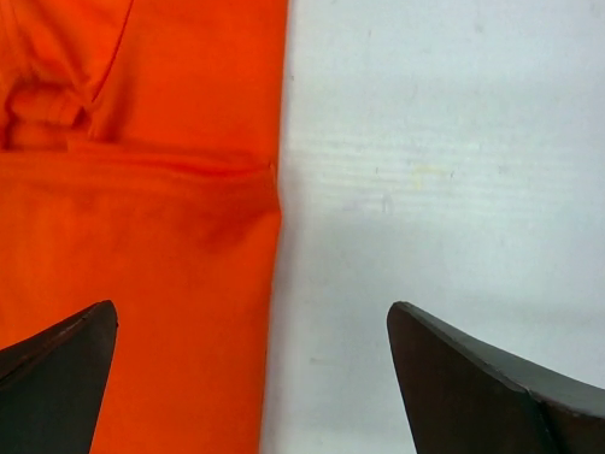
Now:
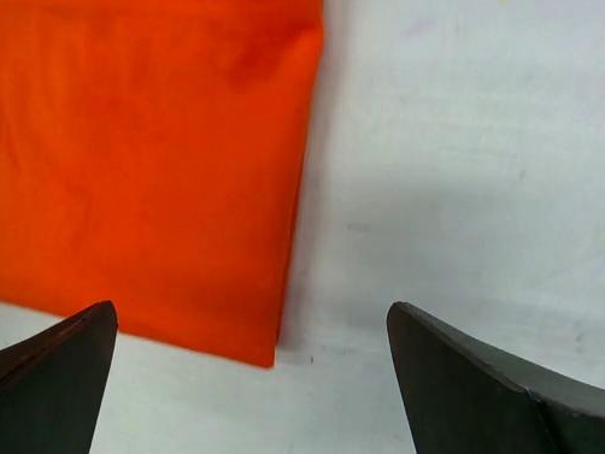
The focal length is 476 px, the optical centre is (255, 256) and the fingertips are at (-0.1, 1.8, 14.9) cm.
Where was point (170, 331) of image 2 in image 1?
out of view
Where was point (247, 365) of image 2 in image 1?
out of view
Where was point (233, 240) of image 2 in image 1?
[212, 377]
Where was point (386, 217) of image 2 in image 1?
[342, 351]
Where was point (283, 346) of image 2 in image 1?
out of view
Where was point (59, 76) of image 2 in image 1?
[44, 240]
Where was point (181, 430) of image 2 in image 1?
out of view
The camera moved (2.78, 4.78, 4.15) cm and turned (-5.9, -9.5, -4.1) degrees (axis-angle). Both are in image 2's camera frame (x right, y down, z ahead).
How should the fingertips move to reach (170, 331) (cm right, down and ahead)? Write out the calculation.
Match in image 1: out of view, so can't triangulate
Estimated depth ≈ 24.0 cm
Right of the camera = (x - centre x) · depth / focal length = (170 - 255) · 24.0 / 476 = -4.3 cm
Down from the camera = (y - centre y) · depth / focal length = (331 - 256) · 24.0 / 476 = 3.8 cm
Offset = (right, down, depth) - fingertips = (-4.3, 3.8, 24.0) - (-0.1, 1.8, 14.9) = (-4.2, 2.0, 9.1) cm
Would closing now pinch that exact spot? no
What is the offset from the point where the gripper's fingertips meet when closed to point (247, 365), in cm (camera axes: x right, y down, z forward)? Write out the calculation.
Match in image 1: out of view, so can't triangulate
Estimated depth ≈ 22.8 cm
Right of the camera = (x - centre x) · depth / focal length = (247 - 255) · 22.8 / 476 = -0.4 cm
Down from the camera = (y - centre y) · depth / focal length = (365 - 256) · 22.8 / 476 = 5.2 cm
Offset = (right, down, depth) - fingertips = (-0.4, 5.2, 22.8) - (-0.1, 1.8, 14.9) = (-0.3, 3.4, 7.9) cm
Would closing now pinch that exact spot? no
